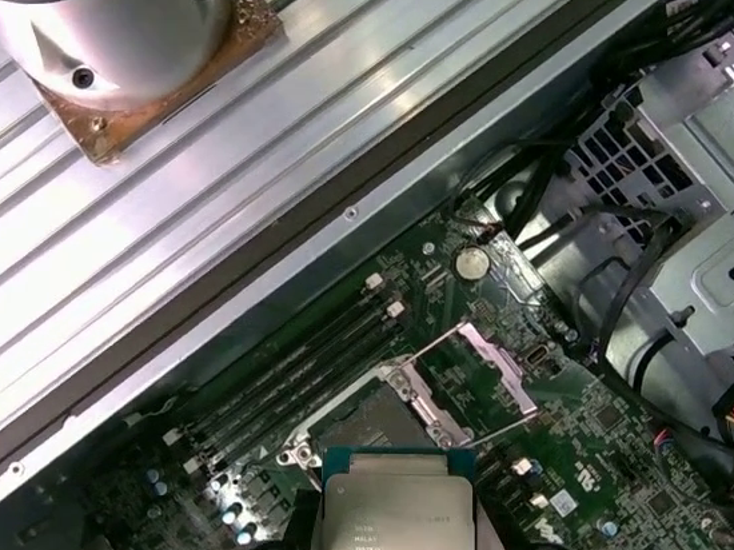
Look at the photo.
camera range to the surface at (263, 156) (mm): 358
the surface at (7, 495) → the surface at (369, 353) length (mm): 189
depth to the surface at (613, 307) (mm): 263
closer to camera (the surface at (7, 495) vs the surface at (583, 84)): surface at (7, 495)
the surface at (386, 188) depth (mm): 177
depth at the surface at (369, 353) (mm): 313
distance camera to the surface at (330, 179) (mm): 177
